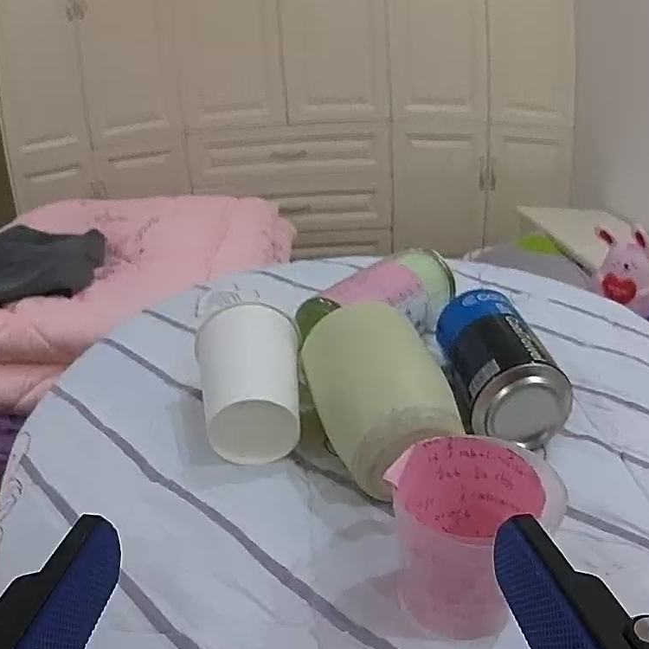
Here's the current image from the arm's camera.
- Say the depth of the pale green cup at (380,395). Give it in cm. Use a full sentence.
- Relative to the camera, the pale green cup at (380,395) sits at a depth of 26.7cm.
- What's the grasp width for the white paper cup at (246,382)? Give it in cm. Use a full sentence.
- The estimated width of the white paper cup at (246,382) is 5.9cm.
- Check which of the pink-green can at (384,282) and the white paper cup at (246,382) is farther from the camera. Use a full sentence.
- Between the pink-green can at (384,282) and the white paper cup at (246,382), the one lying at greater depth is the pink-green can.
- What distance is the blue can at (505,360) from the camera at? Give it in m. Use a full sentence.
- The distance from the camera to the blue can at (505,360) is 0.289m.
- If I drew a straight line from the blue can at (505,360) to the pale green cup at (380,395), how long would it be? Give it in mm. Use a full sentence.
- The segment joining the blue can at (505,360) and the pale green cup at (380,395) has a length of 82mm.
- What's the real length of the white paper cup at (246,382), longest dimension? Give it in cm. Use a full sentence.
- The overall length of the white paper cup at (246,382) works out to 10.4cm.
